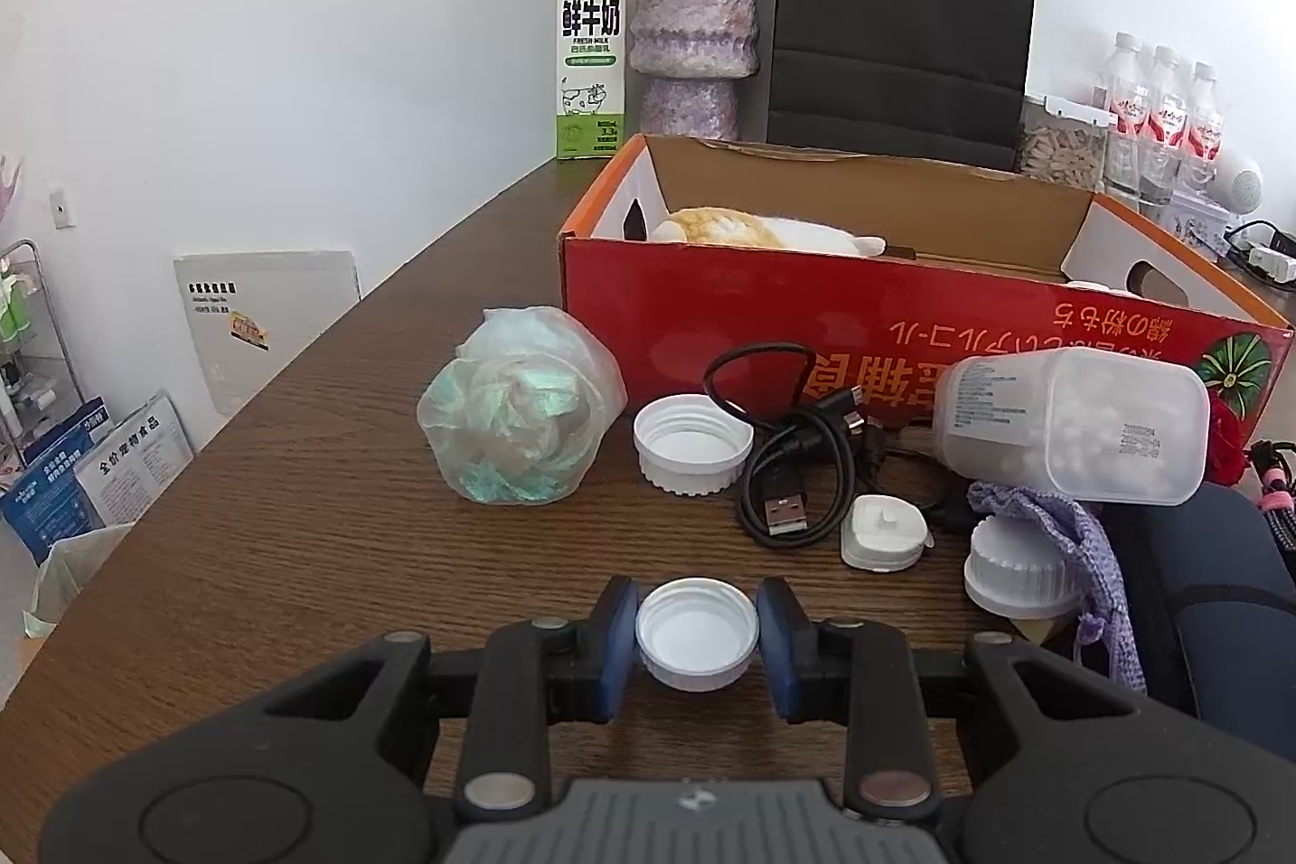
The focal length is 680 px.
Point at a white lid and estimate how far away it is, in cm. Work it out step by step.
Pixel: (692, 443)
Endpoints: (633, 445), (751, 445)
Apparent size = 751 - 633 = 118 px
Physical size ~ 4.0 cm
Depth = focal length * physical size / apparent size = 680 * 4.0 / 118 = 23.1 cm
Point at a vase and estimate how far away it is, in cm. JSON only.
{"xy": [697, 32], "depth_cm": 58.1}
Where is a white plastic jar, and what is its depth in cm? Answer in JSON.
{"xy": [1076, 425], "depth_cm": 16.1}
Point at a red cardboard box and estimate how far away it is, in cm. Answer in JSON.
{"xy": [887, 330], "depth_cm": 23.9}
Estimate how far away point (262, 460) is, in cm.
23.6
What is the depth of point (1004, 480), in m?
0.183
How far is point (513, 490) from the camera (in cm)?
21.5
